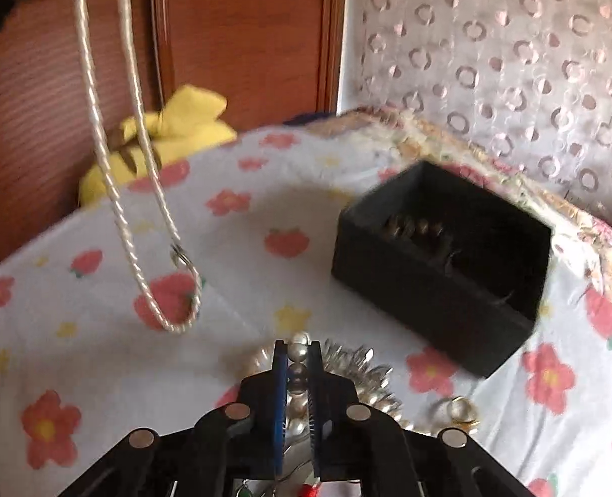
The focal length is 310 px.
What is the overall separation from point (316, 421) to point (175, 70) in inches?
34.65

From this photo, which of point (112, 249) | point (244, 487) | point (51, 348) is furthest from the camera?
point (112, 249)

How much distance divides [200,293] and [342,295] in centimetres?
9.7

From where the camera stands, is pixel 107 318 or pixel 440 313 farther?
pixel 107 318

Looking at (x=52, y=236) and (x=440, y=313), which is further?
(x=52, y=236)

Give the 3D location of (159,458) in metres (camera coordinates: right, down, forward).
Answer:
(-0.037, 0.051, 0.057)

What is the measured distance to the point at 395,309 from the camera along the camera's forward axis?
0.606ft

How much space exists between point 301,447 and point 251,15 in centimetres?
105.2

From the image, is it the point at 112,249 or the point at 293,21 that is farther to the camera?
the point at 293,21

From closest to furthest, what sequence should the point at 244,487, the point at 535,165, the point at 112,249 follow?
1. the point at 244,487
2. the point at 112,249
3. the point at 535,165

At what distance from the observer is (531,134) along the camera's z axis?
55.31 inches

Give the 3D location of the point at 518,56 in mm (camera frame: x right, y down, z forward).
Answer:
(1220, -1139, 1201)

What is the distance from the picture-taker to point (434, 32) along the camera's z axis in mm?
1457

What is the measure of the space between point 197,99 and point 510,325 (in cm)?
63.7

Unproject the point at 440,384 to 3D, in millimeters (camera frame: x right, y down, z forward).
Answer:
(80, 78, 157)

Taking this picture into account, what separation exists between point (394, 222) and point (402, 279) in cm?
8.3

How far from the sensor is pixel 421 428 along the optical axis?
0.137 metres

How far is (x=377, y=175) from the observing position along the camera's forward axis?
0.331 metres

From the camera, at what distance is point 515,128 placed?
1.463 meters

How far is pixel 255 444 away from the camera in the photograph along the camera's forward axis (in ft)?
0.220

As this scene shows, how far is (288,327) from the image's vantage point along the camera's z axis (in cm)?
18.4

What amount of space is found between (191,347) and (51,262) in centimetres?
18.1

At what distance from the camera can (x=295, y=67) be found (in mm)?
1018
